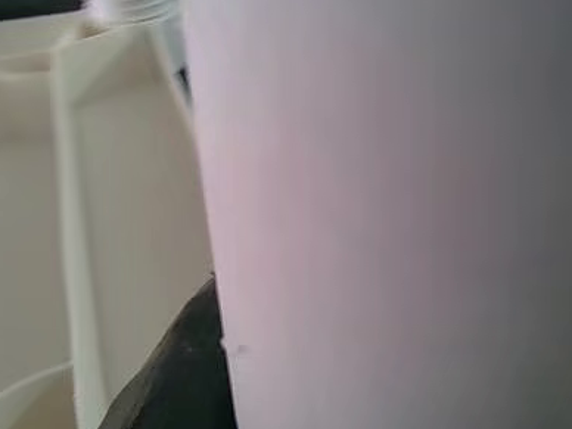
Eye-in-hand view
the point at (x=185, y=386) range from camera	6.2 centimetres
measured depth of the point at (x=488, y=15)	4.2 centimetres
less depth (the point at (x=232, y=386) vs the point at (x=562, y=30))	the point at (x=562, y=30)
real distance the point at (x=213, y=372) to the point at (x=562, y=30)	4.6 centimetres
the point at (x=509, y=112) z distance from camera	4.5 centimetres
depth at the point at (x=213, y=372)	6.4 centimetres
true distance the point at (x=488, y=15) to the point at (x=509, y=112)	0.8 centimetres
